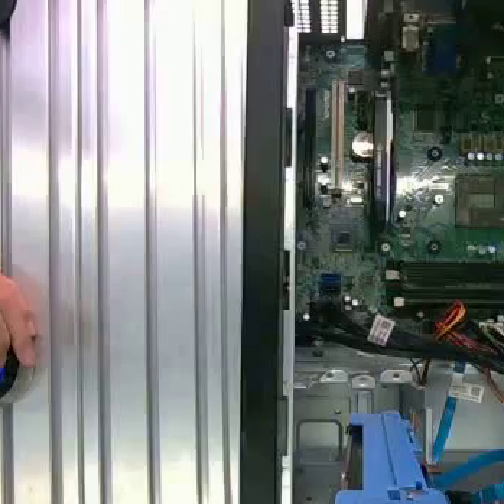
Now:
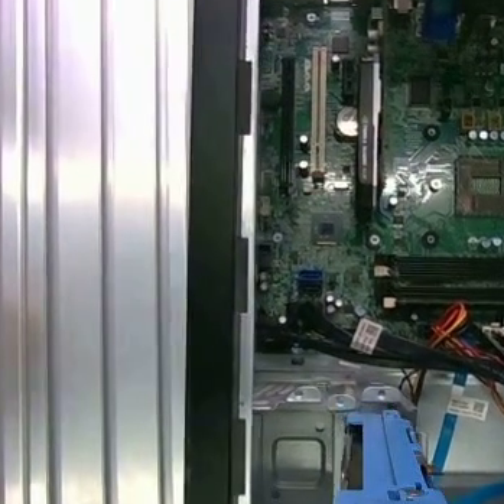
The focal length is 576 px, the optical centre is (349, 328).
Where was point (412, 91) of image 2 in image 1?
[418, 118]
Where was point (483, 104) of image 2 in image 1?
[479, 129]
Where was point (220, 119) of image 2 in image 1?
[267, 155]
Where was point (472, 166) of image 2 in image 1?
[470, 183]
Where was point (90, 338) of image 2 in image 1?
[136, 333]
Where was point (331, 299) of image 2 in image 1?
[348, 299]
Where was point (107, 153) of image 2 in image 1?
[151, 171]
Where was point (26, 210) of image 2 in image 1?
[80, 220]
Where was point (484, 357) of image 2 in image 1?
[480, 348]
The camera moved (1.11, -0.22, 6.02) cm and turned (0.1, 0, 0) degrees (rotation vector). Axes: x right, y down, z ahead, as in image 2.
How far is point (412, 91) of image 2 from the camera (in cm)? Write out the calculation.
In image 1: (418, 118)
Lens distortion: small
With the camera's turn undone = (418, 118) rotated by (-0.1, 0, 0) degrees = (418, 119)
Parallax in y = 119 − 91 = 28 px
Pixels from centre = 119 − 328 = -209 px
Depth = (focal length × move down − pixels from centre × move ahead) ÷ parallax = (576 × (-0.22) − (-209) × 6.02) ÷ 28 = (-126.72 − (-1258.18)) ÷ 28 = 1131.46 ÷ 28 = 40.4 cm
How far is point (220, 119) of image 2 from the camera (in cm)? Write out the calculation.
In image 1: (267, 155)
Lens distortion: small
With the camera's turn undone = (267, 155) rotated by (-0.1, 0, 0) degrees = (267, 156)
Parallax in x = 267 − 220 = 47 px
Pixels from centre = 267 − 349 = -82 px
Depth = (focal length × move right − pixels from centre × move ahead) ÷ parallax = (576 × 1.11 − (-82) × 6.02) ÷ 47 = (639.36 − (-493.64)) ÷ 47 = 1133 ÷ 47 = 24.1 cm
